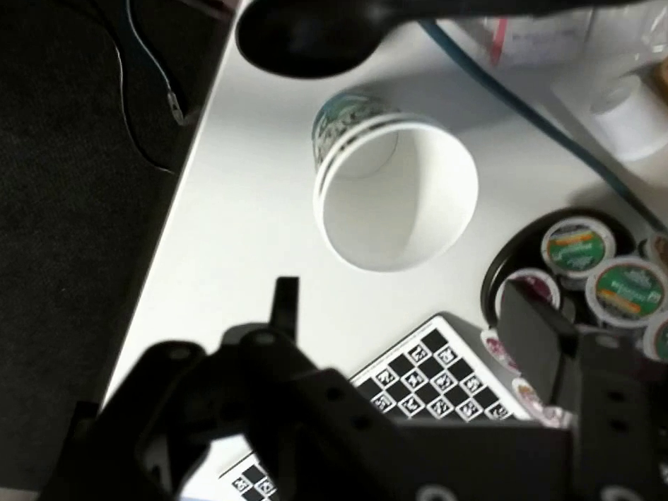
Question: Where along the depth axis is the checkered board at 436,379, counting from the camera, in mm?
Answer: 508 millimeters

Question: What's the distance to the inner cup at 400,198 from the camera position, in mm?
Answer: 352 millimeters

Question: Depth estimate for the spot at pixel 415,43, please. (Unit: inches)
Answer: 14.3 inches

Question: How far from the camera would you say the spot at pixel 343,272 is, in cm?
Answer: 45.2 centimeters

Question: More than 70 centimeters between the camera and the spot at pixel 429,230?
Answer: no

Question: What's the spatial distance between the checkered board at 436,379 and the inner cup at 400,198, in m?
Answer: 0.230 meters

